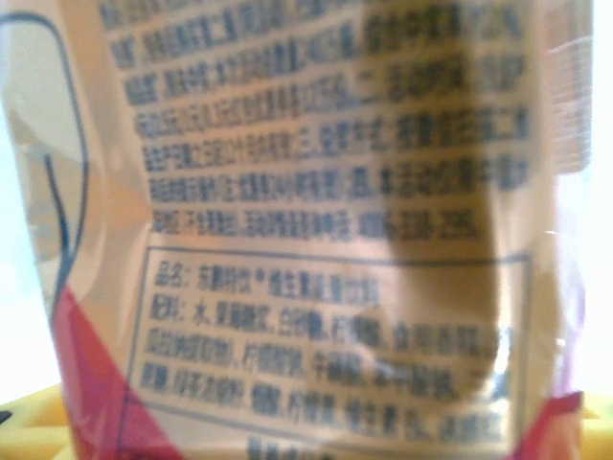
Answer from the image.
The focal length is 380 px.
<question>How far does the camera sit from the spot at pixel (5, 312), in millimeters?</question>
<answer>102 millimeters</answer>
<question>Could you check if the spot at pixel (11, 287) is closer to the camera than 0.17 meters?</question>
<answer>Yes</answer>
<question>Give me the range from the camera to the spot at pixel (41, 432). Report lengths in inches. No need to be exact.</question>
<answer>2 inches</answer>
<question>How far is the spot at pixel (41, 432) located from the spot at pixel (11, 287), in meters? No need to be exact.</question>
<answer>0.06 meters</answer>
